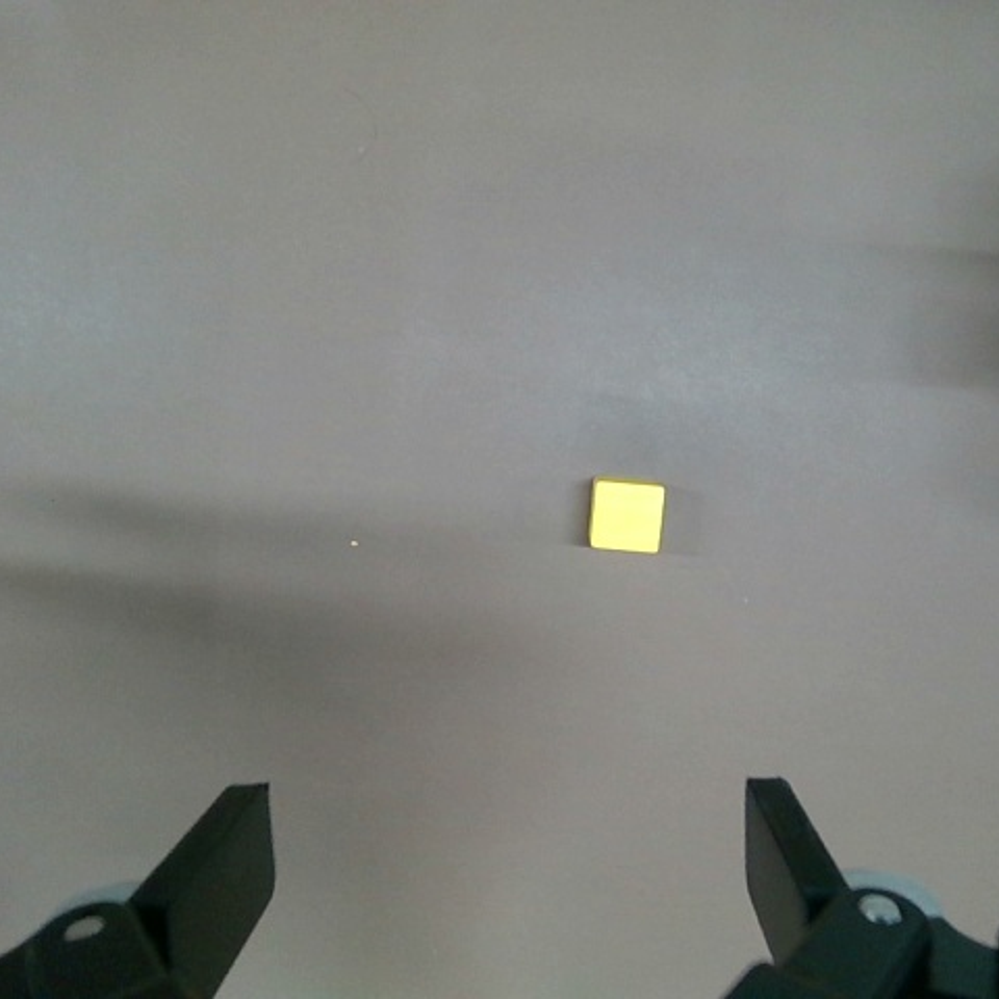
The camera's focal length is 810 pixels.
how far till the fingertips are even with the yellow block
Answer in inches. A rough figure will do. 17 inches from the fingertips.
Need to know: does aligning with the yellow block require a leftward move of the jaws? No
